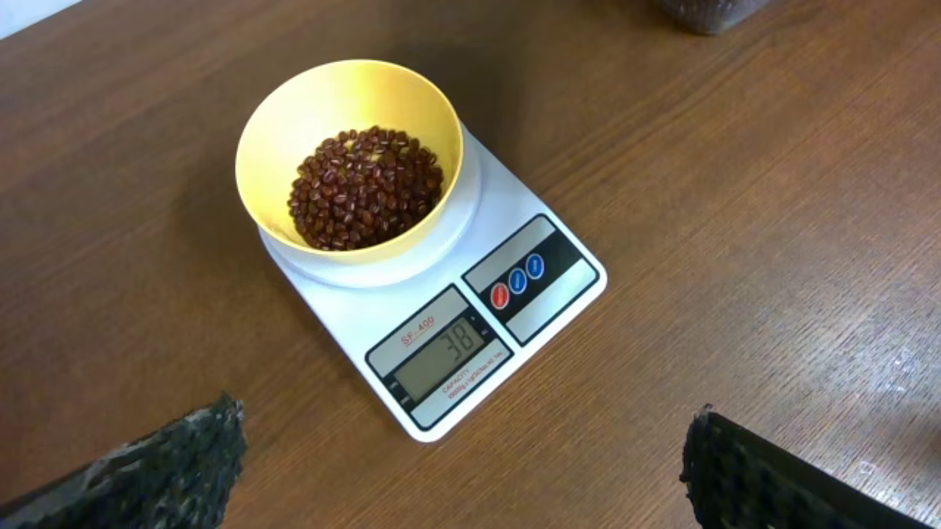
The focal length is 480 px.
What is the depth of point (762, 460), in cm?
7.5
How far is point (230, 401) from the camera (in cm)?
28.6
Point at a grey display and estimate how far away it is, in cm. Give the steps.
Pixel: (444, 350)
Opposite edges: (404, 388), (473, 328)
Size in pixels = sqrt((473 - 404)**2 + (388 - 328)**2) = 91 px
Physical size ~ 5.2 cm
Distance from the camera = focal length * physical size / size in pixels = 480 * 5.2 / 91 = 27.4 cm
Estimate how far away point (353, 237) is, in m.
0.27
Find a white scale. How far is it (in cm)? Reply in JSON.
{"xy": [509, 215], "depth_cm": 30.4}
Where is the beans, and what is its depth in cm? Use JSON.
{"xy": [365, 182], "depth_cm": 28.3}
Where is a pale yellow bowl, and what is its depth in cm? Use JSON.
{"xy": [281, 118], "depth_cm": 27.3}
